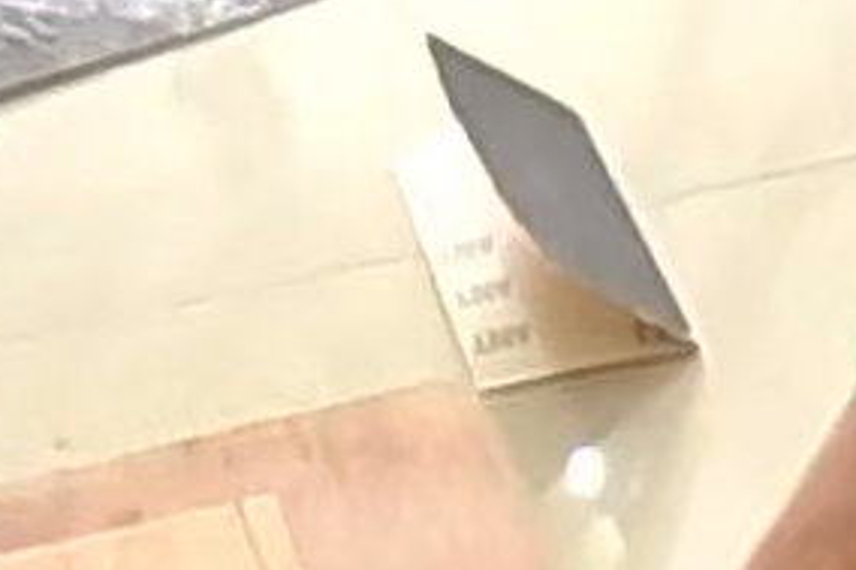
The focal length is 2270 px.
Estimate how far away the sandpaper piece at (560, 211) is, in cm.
69.6
